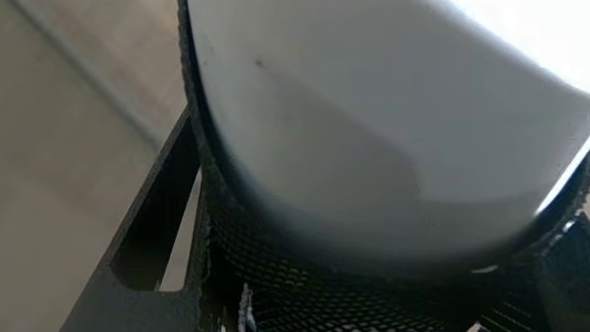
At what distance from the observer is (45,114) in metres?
0.68

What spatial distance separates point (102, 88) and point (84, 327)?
601mm

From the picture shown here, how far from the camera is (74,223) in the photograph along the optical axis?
701mm

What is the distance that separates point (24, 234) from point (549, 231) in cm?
71.4

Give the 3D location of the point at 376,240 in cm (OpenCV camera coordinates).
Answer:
(0.9, 0.8, 7.3)

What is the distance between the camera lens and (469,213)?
0.229 feet

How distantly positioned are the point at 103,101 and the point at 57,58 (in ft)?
0.22

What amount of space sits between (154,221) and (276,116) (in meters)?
0.04

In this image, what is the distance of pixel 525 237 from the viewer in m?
0.08

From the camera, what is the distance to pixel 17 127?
2.263ft

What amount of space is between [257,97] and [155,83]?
1.888 ft

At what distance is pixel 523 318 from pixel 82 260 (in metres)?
0.68

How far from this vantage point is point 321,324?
0.09m

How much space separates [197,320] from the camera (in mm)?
81

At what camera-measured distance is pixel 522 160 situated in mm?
65

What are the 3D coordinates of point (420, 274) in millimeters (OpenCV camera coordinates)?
(15, 13, 78)

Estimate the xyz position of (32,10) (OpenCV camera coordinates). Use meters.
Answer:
(-0.266, -0.158, 0.637)

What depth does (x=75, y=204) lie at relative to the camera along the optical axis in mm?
696
